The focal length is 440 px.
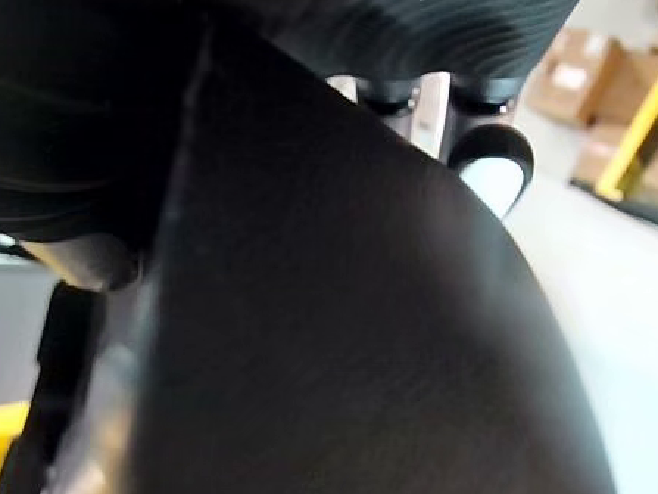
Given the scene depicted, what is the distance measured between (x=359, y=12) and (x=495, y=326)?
0.07 metres

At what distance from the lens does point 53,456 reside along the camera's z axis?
9.0 cm

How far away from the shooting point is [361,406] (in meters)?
0.08

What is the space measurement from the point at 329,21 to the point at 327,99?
16 mm

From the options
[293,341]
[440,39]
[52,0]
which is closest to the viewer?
[52,0]

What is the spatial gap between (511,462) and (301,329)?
54 millimetres

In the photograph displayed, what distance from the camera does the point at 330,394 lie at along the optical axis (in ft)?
0.25

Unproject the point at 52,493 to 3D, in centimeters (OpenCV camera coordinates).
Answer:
(-4.3, 3.9, 6.8)

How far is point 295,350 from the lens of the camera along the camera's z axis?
0.239ft

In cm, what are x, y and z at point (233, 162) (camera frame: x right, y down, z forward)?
(-1.7, -1.5, 7.9)

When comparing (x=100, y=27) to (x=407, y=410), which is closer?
(x=100, y=27)

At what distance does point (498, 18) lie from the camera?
0.319ft

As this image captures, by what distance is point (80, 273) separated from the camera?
87mm

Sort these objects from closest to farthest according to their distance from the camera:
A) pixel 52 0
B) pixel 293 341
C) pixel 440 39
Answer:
pixel 52 0
pixel 293 341
pixel 440 39

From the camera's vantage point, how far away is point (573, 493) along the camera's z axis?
99 millimetres

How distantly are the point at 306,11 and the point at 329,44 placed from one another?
2.1cm

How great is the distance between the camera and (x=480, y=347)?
100 mm

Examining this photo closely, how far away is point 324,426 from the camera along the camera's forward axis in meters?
0.07

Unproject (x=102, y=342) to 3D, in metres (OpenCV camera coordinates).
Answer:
(-0.039, 0.017, 0.076)

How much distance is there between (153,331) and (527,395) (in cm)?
8.5

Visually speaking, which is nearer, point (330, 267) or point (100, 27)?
point (100, 27)

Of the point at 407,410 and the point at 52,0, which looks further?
the point at 407,410

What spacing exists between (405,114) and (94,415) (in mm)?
128
